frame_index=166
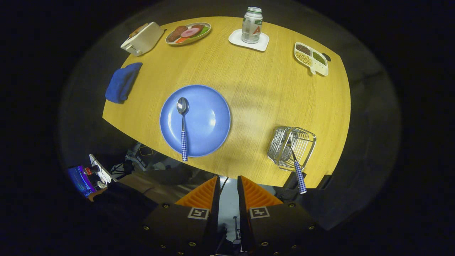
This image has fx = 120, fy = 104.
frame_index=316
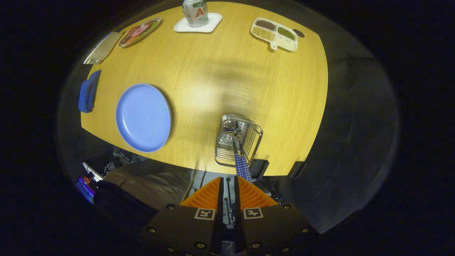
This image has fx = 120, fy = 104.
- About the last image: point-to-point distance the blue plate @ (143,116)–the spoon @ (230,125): 25.4 cm
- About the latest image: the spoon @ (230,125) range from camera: 29.6 cm
